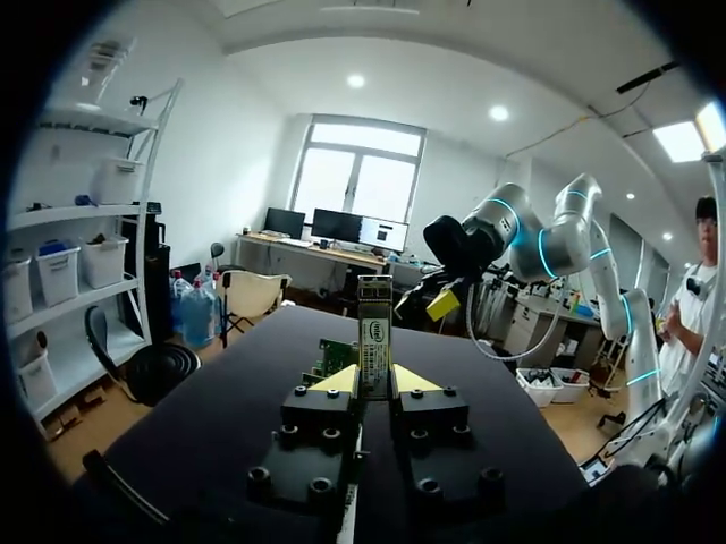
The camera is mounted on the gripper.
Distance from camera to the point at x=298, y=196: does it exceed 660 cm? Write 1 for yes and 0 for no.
0

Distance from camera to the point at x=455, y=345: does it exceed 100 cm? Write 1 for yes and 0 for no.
0

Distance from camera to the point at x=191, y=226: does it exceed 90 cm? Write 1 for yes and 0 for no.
1

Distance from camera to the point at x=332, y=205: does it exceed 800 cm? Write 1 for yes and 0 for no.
0

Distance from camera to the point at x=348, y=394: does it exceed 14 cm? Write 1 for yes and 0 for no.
0

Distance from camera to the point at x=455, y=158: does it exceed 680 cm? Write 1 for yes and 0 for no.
0

